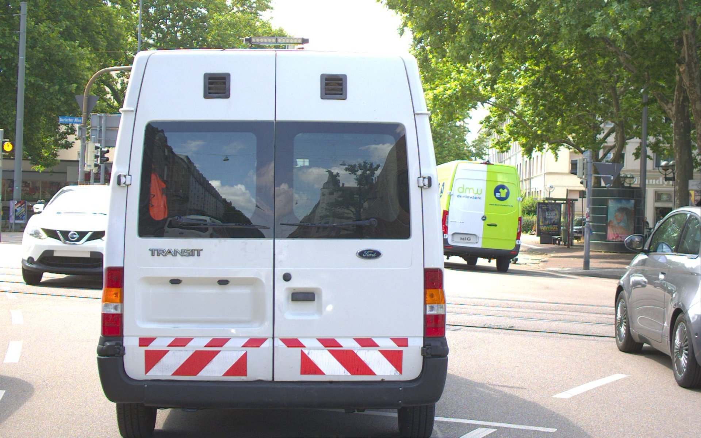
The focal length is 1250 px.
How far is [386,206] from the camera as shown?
9330mm

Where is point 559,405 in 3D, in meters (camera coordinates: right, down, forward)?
(1.55, 1.40, 9.20)

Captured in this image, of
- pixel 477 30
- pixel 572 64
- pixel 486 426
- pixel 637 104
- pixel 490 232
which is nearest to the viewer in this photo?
pixel 486 426

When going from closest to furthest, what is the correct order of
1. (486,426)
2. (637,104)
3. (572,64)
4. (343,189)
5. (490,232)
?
(486,426), (343,189), (490,232), (572,64), (637,104)

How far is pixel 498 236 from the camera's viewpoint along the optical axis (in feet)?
96.5

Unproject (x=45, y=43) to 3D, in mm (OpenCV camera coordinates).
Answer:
(-13576, -7641, 56103)

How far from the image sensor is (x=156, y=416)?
23.2 feet

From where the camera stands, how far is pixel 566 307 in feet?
58.3

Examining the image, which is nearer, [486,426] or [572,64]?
[486,426]

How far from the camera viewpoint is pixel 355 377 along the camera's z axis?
6.72m

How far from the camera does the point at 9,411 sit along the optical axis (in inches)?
340

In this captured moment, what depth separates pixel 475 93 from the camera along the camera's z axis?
59431mm

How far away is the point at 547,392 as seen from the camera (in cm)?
984

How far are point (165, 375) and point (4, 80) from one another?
156ft

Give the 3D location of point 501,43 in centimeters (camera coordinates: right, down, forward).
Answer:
(528, -583, 4305)

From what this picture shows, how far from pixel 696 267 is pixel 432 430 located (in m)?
3.52

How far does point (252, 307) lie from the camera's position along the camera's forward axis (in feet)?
22.3

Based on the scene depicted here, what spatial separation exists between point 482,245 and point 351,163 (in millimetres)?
20368

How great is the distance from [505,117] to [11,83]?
2531 cm

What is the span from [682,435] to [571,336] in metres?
5.69

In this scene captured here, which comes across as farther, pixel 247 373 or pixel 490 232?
pixel 490 232

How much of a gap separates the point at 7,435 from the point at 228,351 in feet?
6.26
